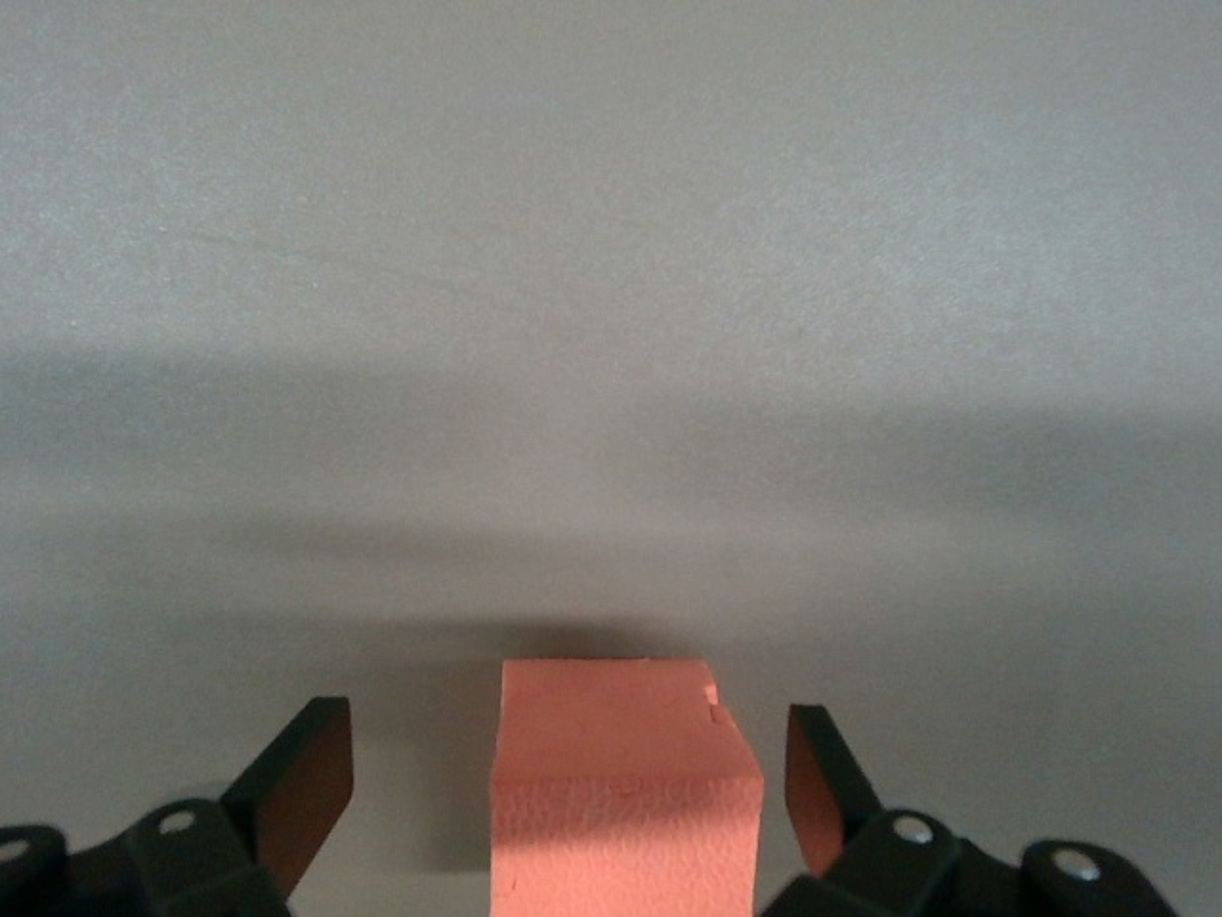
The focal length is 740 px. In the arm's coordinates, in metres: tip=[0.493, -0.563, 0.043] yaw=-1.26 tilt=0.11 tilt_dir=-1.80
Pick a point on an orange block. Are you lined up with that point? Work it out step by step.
Orange block: pixel (621, 784)
Where the gripper would land: (570, 746)
Error right in the picture ≈ 0.010 m
Error up in the picture ≈ -0.002 m
Picture right, in the arm's axes = (cos(yaw), sin(yaw)) = (cos(-1.26), sin(-1.26)) = (0.306, -0.952)
Picture up, in the arm's axes = (-sin(yaw), cos(yaw)) = (0.952, 0.306)
Move = error right × picture right + error up × picture up = 0.010 × (0.306, -0.952) + (-0.002) × (0.952, 0.306) = (0.001, -0.010) m
Goal = tip + move = (0.493, -0.563) + (0.001, -0.010) = (0.494, -0.573) m
Distance to move = √(0.001² + (-0.010)²) = 0.010 m
Lined up (within 0.02 m)? 0.010 < 0.02, so yes
